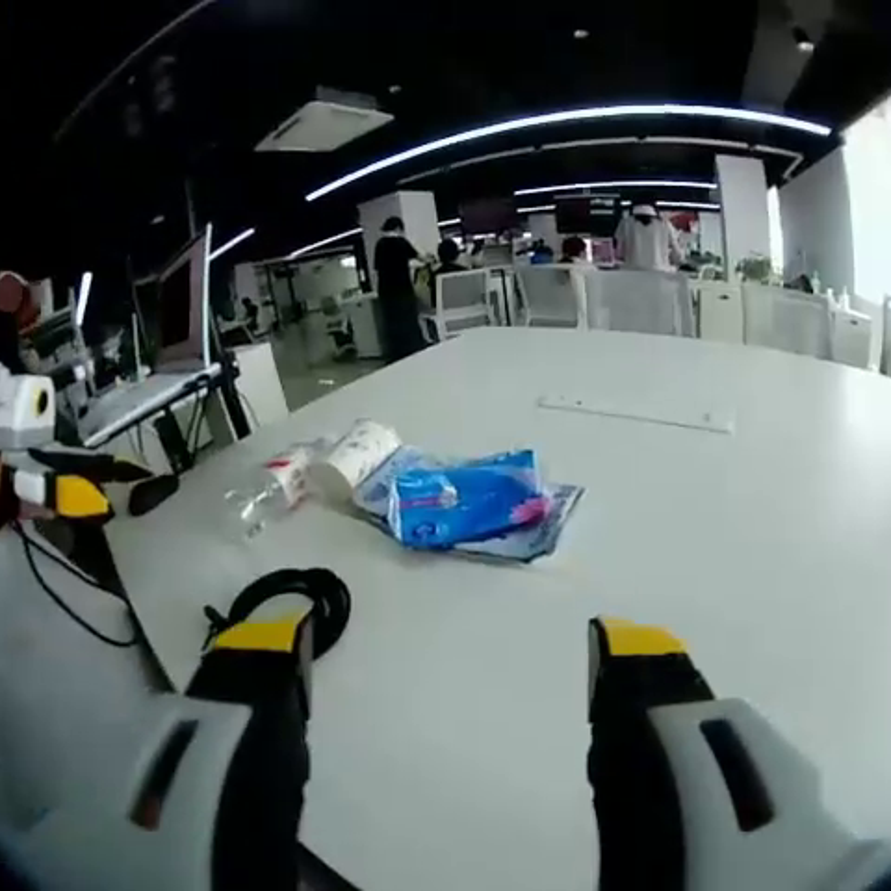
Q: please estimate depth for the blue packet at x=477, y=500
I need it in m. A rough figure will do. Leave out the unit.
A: 0.34
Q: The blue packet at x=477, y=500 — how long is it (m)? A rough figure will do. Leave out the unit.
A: 0.14
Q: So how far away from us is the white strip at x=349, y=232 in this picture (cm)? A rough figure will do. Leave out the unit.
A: 536
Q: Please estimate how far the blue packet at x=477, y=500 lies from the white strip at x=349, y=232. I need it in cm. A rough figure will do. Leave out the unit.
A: 630
